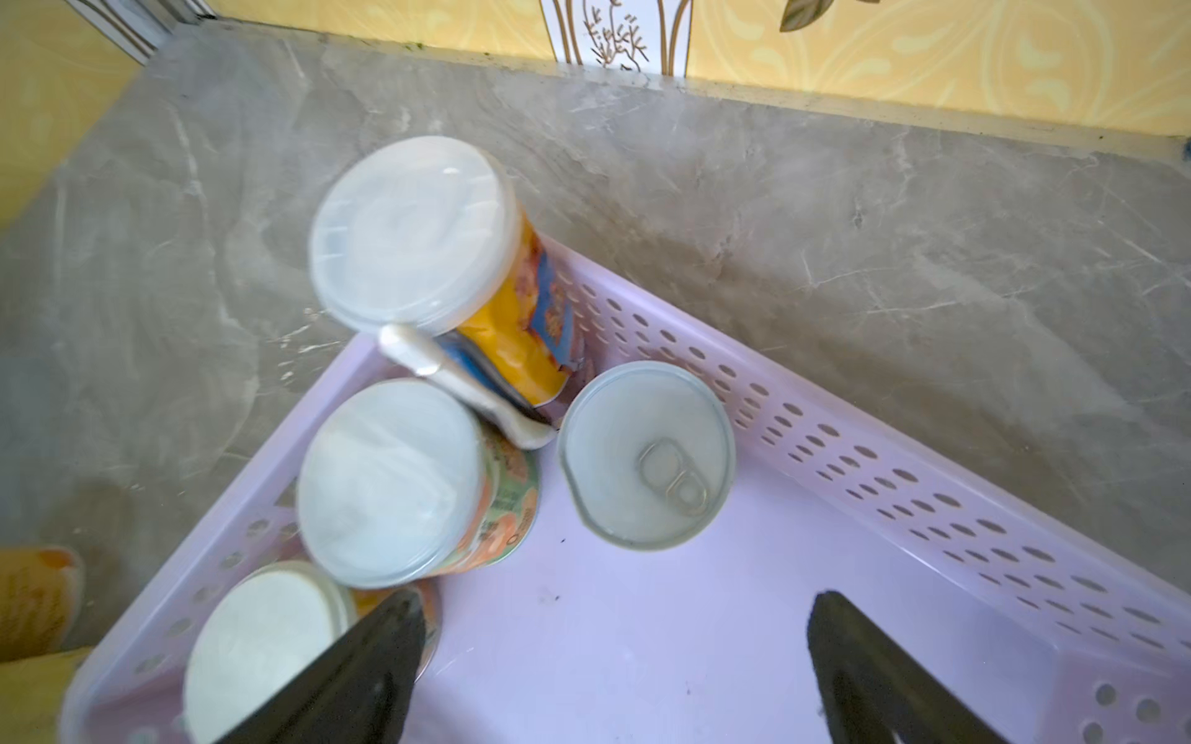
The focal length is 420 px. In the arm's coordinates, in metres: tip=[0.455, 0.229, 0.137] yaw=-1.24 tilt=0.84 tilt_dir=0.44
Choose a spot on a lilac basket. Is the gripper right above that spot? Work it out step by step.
Lilac basket: pixel (597, 642)
Going straight down, the gripper lands at: (638, 578)
Gap right in the image ≈ -0.021 m
Gap up in the image ≈ -0.027 m
Image right, in the arm's axes = (cos(yaw), sin(yaw)) = (cos(-1.24), sin(-1.24)) = (0.325, -0.946)
Image up, in the arm's axes = (-sin(yaw), cos(yaw)) = (0.946, 0.325)
Move = gap right · image right + gap up · image up = -0.021 · (0.325, -0.946) + (-0.027) · (0.946, 0.325) = (-0.032, 0.011) m
New position = tip + move = (0.455, 0.229) + (-0.032, 0.011) = (0.423, 0.240) m
Distance to move = √((-0.032)² + 0.011²) = 0.034 m
Lined up (within 0.02 m)? 0.034 ≥ 0.02, so no
